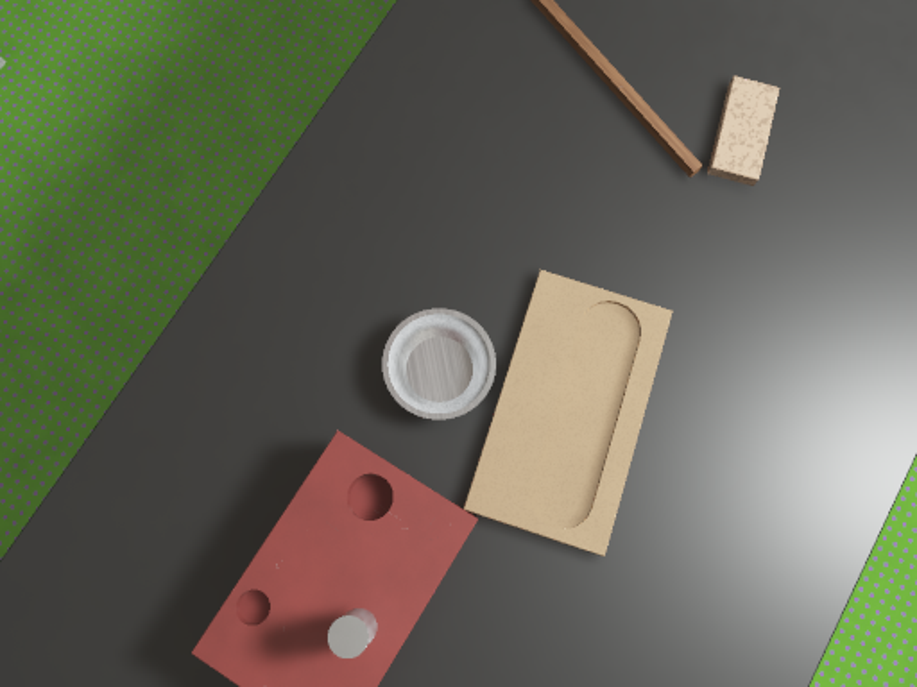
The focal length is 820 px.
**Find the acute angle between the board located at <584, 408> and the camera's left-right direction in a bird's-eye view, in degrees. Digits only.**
72

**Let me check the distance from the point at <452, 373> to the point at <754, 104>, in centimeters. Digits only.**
33.5

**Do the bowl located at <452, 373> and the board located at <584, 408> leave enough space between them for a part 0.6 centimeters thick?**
Yes.

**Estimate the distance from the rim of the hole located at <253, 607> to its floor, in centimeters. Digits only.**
1.1

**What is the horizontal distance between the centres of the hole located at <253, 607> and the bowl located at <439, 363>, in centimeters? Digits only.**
20.9

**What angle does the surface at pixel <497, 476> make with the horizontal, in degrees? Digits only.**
0

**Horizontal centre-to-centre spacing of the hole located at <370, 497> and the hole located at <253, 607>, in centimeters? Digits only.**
10.3

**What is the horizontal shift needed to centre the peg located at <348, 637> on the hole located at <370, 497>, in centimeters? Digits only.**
8.4

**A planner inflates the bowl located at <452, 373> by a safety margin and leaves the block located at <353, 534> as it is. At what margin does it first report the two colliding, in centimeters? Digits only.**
4.0

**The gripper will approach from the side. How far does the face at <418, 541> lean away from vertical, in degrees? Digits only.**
90

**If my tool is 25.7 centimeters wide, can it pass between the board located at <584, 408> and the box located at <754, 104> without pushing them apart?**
No.

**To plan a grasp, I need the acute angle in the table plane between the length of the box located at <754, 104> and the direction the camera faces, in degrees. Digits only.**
14

